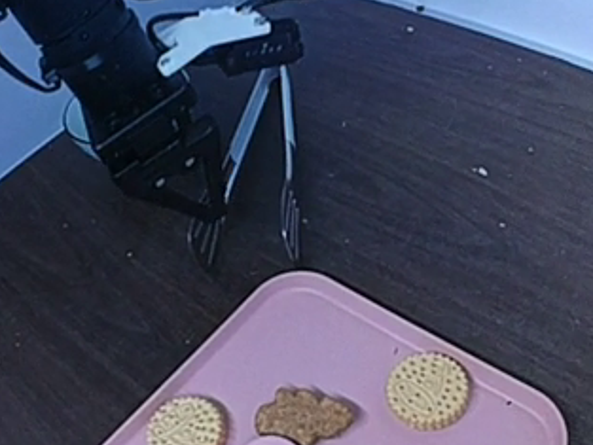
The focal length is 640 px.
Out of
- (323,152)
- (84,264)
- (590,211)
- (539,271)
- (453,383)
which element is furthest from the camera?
(323,152)

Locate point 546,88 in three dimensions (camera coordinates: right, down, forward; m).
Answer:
(0.224, -0.118, 0.537)

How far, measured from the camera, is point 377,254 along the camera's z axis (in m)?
0.444

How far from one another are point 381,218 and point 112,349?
212mm

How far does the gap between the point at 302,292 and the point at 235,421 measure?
10.0cm

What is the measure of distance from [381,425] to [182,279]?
18.0 centimetres

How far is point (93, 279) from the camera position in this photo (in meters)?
0.468

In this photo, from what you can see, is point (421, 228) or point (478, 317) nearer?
point (478, 317)

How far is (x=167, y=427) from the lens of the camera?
1.197 feet

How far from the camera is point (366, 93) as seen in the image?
0.566 metres

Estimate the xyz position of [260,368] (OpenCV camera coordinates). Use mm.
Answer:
(-22, 91, 394)

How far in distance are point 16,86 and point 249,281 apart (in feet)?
1.103

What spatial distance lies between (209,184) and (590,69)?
15.04 inches

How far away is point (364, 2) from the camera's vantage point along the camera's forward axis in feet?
2.209

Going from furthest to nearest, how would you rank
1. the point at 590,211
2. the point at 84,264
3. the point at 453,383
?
1. the point at 84,264
2. the point at 590,211
3. the point at 453,383

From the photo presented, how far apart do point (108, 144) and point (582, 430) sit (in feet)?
1.033

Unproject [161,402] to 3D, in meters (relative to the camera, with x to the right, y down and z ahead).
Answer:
(-0.082, 0.112, 0.383)

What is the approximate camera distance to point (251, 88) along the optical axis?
1.948 ft

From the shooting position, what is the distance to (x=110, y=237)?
1.615 feet

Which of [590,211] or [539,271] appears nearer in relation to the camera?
[539,271]

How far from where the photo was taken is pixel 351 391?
375mm

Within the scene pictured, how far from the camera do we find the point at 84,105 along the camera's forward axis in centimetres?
35.8

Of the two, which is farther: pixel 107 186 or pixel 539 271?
pixel 107 186
